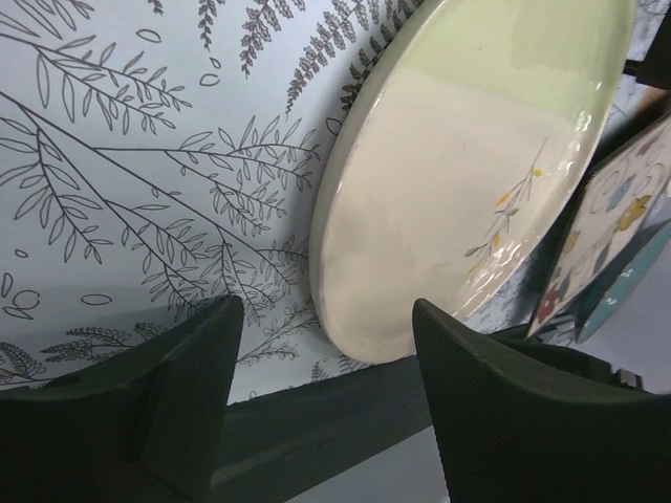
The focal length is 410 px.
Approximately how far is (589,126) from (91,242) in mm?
266

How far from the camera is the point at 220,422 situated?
0.119 m

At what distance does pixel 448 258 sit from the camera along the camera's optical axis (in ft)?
0.752

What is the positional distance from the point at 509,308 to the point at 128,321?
346 millimetres

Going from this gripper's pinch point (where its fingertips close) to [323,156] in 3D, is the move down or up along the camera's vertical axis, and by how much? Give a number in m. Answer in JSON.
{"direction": "up", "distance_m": 0.051}

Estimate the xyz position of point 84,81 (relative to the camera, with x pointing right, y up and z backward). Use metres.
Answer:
(-0.052, 0.037, -0.087)

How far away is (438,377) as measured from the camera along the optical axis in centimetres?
10.5

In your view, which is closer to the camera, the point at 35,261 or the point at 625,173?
the point at 35,261

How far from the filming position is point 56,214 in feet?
0.319

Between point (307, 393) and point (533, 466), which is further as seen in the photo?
point (307, 393)

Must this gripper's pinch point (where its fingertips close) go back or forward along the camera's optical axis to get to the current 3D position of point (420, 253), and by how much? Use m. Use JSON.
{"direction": "forward", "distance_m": 0.059}

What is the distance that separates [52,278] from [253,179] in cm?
6.0

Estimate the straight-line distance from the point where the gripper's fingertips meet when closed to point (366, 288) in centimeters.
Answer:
5.0

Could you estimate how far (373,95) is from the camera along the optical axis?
12.8 centimetres

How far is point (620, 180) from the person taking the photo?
0.349m

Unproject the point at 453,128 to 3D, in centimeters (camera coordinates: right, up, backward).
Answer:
(5.2, 5.3, -17.0)

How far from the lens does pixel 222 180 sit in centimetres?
12.0

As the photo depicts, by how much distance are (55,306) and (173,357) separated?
0.046 metres

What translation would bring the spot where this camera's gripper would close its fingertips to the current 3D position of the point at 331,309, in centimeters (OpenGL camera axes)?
(0.3, -0.5, -2.8)

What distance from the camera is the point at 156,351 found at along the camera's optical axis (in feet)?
0.303

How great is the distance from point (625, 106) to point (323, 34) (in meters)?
0.279

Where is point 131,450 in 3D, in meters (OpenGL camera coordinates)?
(-0.032, -0.032, -0.067)

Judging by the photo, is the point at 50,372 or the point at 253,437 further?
the point at 253,437

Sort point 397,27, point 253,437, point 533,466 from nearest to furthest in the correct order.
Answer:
point 533,466
point 397,27
point 253,437

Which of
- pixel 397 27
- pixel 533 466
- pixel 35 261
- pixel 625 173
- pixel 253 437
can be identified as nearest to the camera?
pixel 533 466

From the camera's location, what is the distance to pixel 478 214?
0.733 ft
